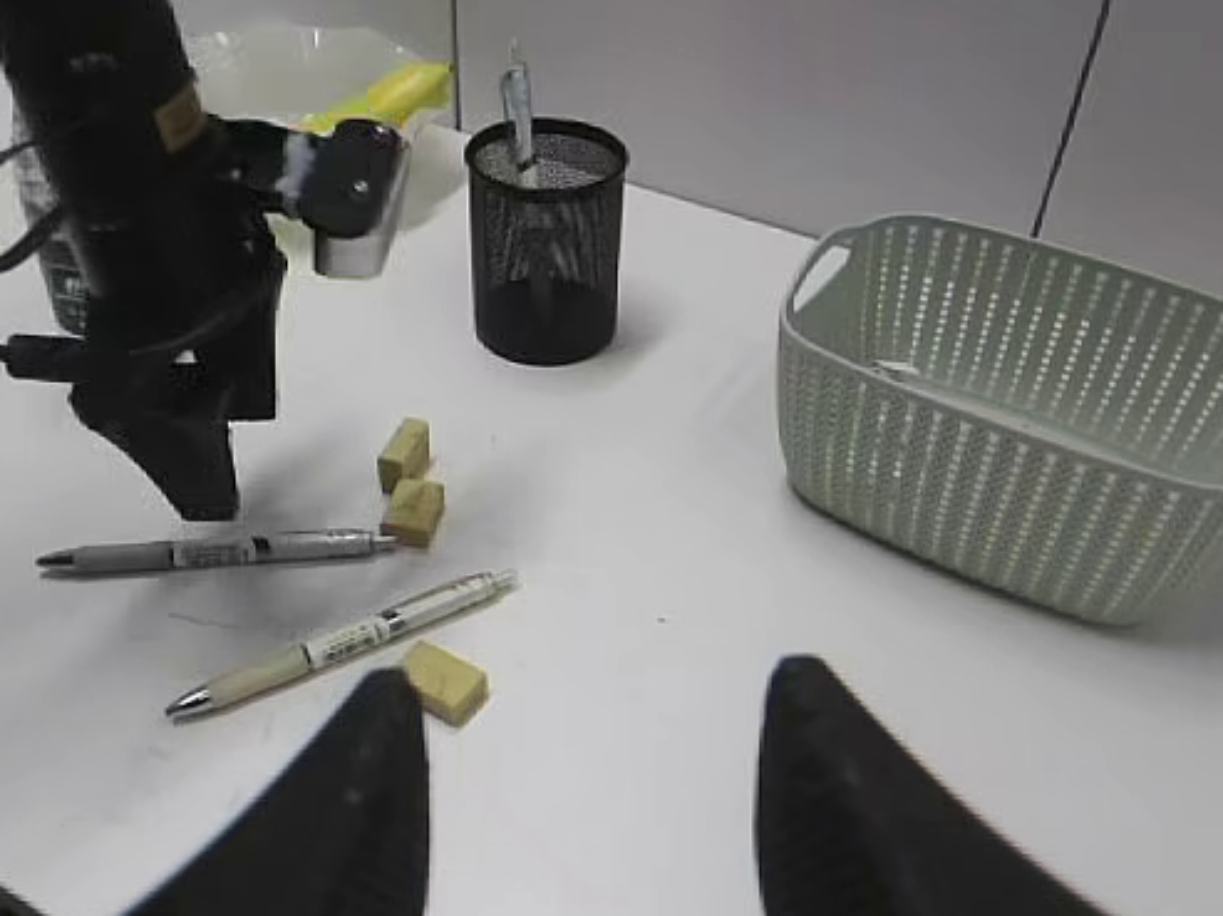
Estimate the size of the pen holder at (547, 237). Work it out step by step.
Actual size ≈ 12.4 cm
Opposite edges: (545, 120), (545, 363)
Size in the image = 363 − 120 = 243 px
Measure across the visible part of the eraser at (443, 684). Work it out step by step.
Actual size ≈ 3.3 cm
Opposite edges: (403, 663), (479, 704)
Size in the image = √((479 − 403)² + (704 − 663)²) = 86 px
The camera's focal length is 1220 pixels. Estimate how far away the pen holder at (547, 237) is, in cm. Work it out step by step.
Depth = focal length × actual size / size in the image = 1220 × 12.4 / 243 = 62.3 cm
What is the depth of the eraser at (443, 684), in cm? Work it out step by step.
Depth = focal length × actual size / size in the image = 1220 × 3.3 / 86 = 46.8 cm
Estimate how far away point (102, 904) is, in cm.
39.6
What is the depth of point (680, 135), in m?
0.770
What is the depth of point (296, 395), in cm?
60.9
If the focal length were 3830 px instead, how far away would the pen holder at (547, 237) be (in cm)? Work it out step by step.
Depth = focal length × actual size / size in the image = 3830 × 12.4 / 243 = 195.4 cm
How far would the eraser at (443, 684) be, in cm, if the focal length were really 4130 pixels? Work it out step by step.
Depth = focal length × actual size / size in the image = 4130 × 3.3 / 86 = 158.5 cm
